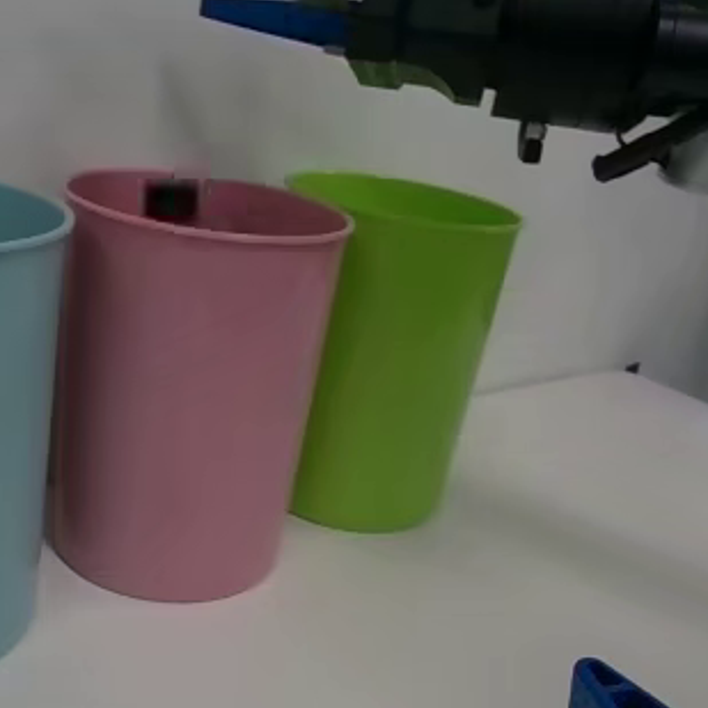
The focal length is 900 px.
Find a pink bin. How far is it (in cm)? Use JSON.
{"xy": [184, 392], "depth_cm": 45.5}
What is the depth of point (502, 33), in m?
0.335
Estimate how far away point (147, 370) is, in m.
0.453
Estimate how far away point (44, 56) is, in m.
0.522
